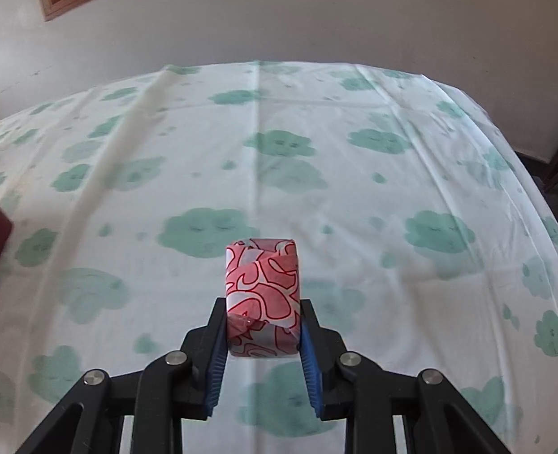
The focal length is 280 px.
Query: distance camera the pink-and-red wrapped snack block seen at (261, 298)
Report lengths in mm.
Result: 105 mm.
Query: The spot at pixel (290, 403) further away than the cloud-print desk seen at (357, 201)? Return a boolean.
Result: False
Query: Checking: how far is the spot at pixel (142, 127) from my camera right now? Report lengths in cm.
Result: 28.4 cm.
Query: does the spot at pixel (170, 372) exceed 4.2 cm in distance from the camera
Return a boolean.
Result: True
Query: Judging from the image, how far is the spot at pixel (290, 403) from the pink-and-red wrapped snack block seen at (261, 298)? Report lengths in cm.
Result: 7.4 cm.
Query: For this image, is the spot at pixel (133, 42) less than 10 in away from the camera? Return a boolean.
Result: False
